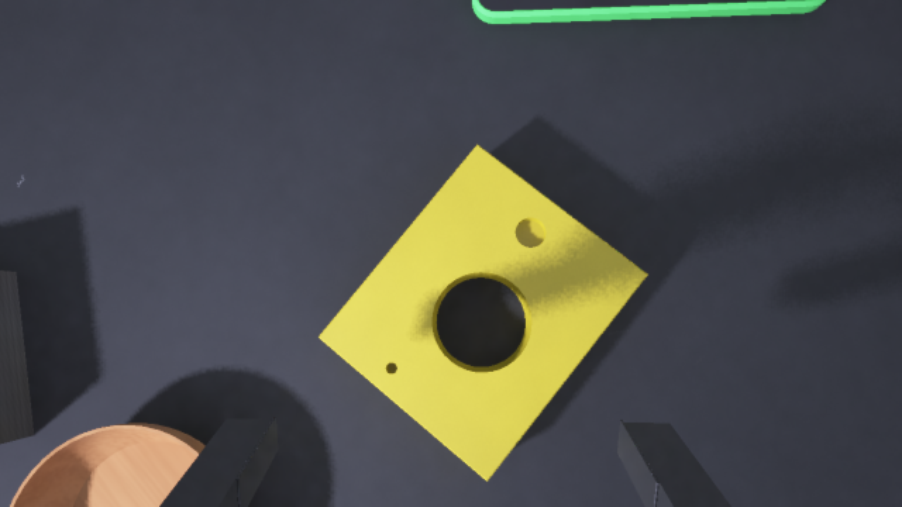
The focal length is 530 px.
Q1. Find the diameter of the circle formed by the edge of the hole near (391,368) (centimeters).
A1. 0.4 cm

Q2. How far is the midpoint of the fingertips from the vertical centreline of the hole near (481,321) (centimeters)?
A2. 3.4 cm

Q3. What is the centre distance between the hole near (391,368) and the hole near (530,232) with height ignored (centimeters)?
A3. 7.3 cm

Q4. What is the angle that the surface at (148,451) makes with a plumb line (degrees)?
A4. 90°

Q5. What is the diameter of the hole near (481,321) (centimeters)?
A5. 3.7 cm

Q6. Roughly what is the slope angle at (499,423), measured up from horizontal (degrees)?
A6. 0°

